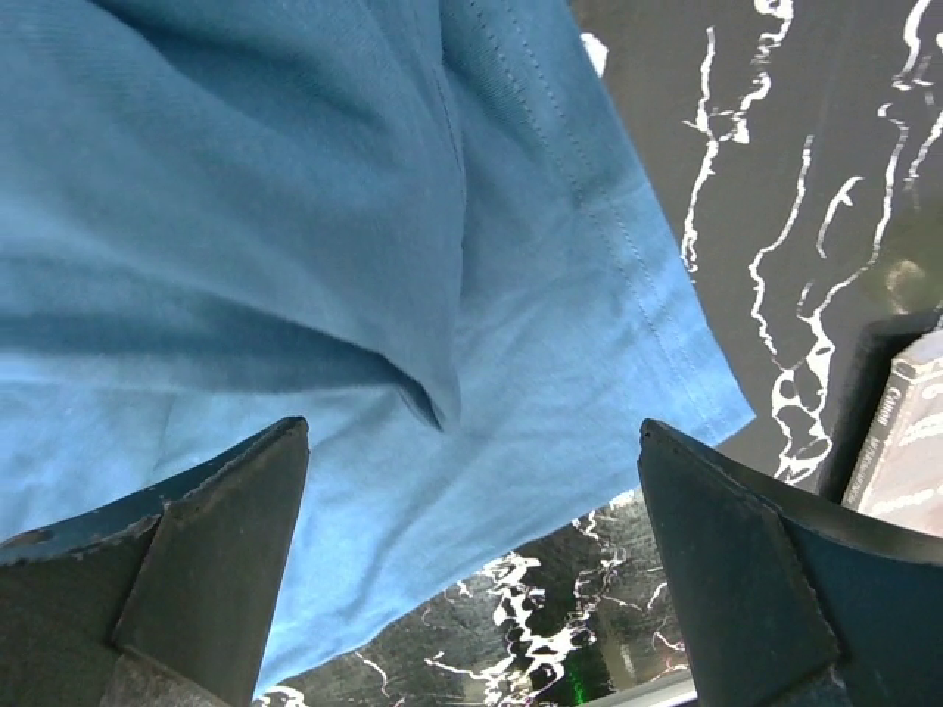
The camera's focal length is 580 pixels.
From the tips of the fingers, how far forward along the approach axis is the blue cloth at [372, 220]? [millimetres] approximately 28 mm
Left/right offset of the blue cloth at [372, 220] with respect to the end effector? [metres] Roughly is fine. left: 0.02 m
